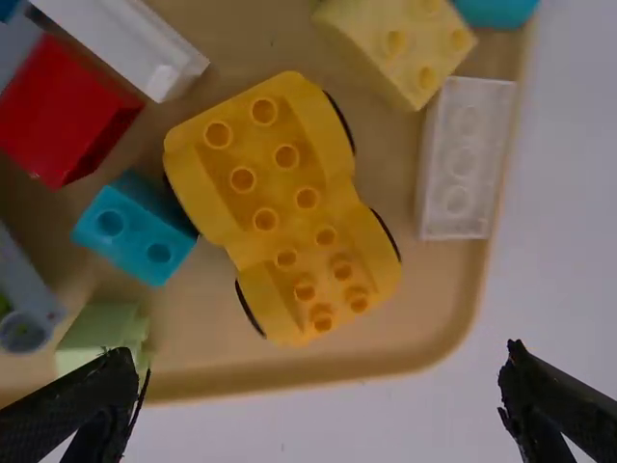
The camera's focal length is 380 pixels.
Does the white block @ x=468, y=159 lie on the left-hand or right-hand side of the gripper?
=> Right
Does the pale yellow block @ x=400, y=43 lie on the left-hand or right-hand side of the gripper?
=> Right
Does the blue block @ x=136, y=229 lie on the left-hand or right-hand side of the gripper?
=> Left
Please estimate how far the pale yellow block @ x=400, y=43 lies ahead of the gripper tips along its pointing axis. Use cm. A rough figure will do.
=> 7 cm
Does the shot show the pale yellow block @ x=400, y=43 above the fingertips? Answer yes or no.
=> Yes
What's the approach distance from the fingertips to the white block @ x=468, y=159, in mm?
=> 82 mm
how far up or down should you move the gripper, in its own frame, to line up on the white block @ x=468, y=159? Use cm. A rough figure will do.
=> 3 cm up
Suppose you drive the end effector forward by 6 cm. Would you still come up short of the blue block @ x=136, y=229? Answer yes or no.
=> No
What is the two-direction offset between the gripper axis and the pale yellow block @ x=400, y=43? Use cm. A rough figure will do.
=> 3 cm right and 7 cm up
